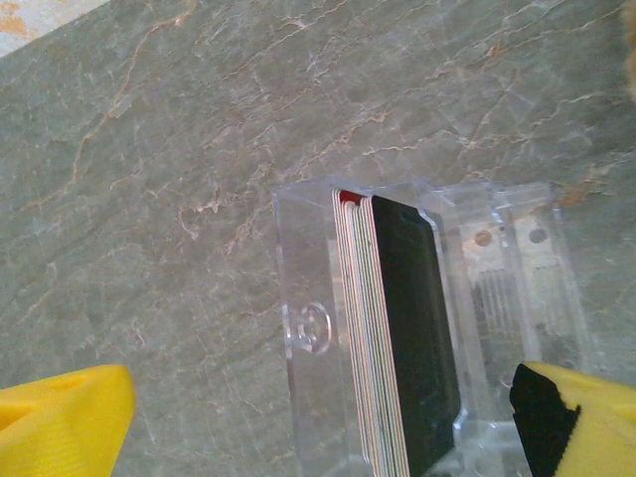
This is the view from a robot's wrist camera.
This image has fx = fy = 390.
- how far point 201,286 from the card stand at 308,328
Measure in millimeters. Just the number.
= 85
- What's the z-distance of the card stand at 308,328 from the camera in millimeters? Just the number.
= 232
- How far does the camera sit from the credit cards at 412,338 in millimeters? Just the number.
= 126
- How far does point 51,246 lie from the point of view of this shot in millimeters? Just the number.
= 342
- Is it more than 600 millimeters from the camera to point 99,19?
= no
- Estimate how far from the lens point 349,260 is. Measure in millimeters. Just the number.
= 123
- depth of point 61,296
Measure in millimeters. Just the number.
= 327
